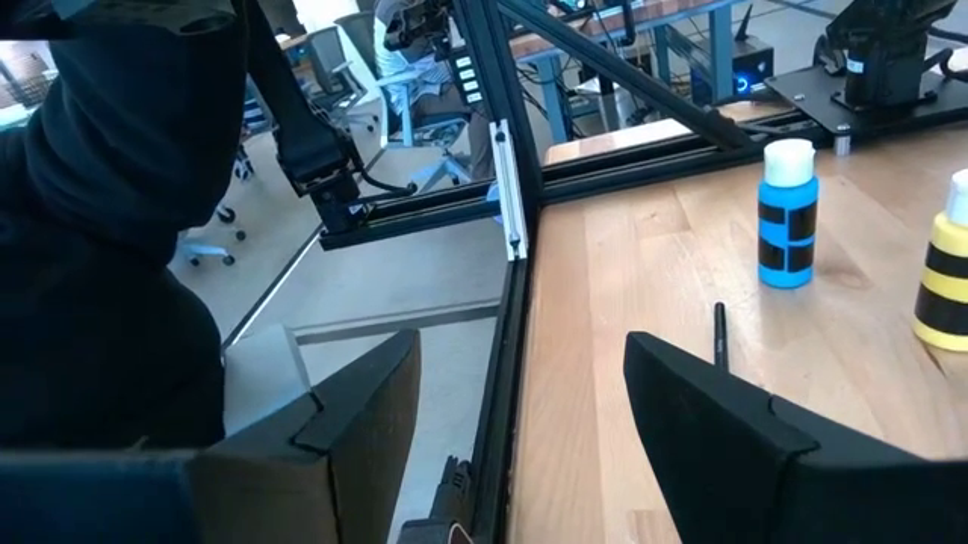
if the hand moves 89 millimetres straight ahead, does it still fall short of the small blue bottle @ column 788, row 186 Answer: yes
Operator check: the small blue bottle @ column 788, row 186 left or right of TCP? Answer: right
